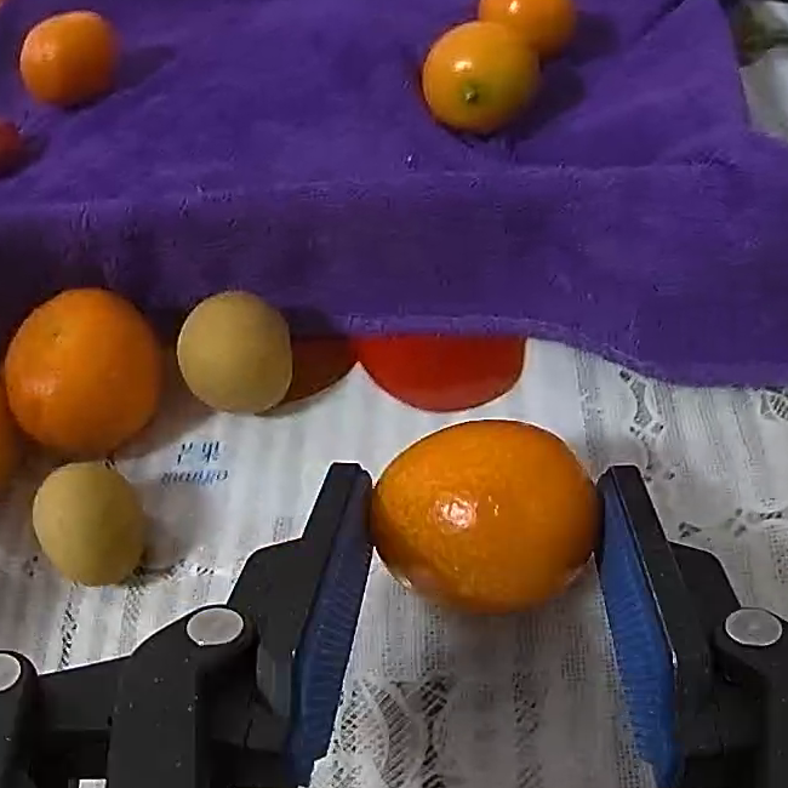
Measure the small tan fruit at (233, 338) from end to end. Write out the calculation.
Actual span ~ 2.6 cm
Endpoints: (233, 291), (233, 411)
Span in the image = 411 - 291 = 120 px
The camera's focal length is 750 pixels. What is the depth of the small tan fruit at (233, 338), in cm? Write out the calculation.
Distance = focal length * actual span / span in the image = 750 * 2.6 / 120 = 16.2 cm
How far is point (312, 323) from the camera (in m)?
0.17
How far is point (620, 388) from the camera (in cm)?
15.6
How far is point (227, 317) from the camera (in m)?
0.15
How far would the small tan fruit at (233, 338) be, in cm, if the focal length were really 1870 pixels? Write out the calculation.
Distance = focal length * actual span / span in the image = 1870 * 2.6 / 120 = 40.5 cm
